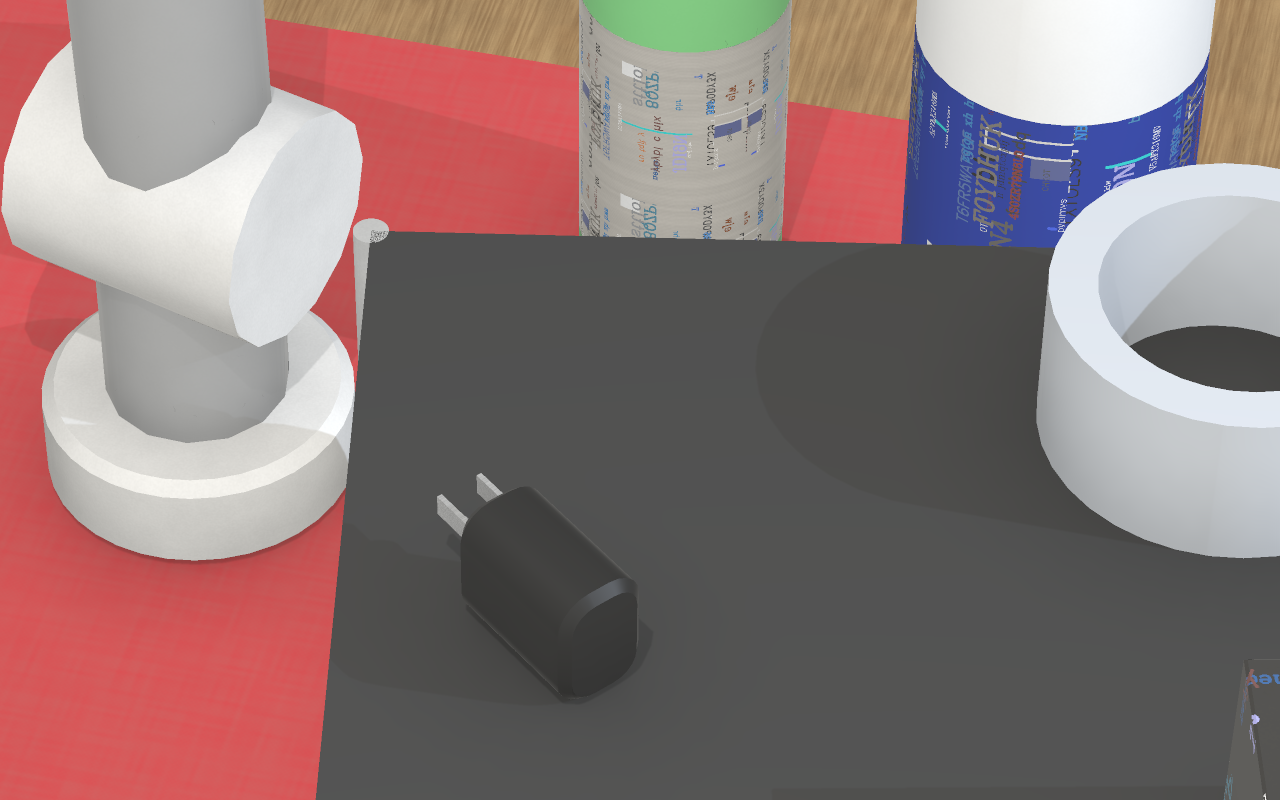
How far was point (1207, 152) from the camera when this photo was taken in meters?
2.790

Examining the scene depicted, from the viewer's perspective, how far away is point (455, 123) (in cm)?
165.5

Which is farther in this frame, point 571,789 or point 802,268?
point 802,268

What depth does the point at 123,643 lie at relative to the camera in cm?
148.0

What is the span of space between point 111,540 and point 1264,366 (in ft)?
1.249

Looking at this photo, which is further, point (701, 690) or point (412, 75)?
point (412, 75)

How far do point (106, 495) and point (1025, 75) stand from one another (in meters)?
0.312

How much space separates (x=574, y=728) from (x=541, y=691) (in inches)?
0.60

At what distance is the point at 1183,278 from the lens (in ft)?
4.355

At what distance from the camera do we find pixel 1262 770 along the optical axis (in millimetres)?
1131

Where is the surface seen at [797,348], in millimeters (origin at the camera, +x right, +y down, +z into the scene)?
(43, -14, 1333)

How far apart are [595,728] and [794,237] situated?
1.349 ft

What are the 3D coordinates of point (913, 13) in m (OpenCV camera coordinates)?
(0.162, -0.229, 2.877)

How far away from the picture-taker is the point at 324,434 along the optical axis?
1499mm

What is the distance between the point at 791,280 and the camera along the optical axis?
1.353 meters

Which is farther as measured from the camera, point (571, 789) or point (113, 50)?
point (113, 50)

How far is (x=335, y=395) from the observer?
59.40 inches
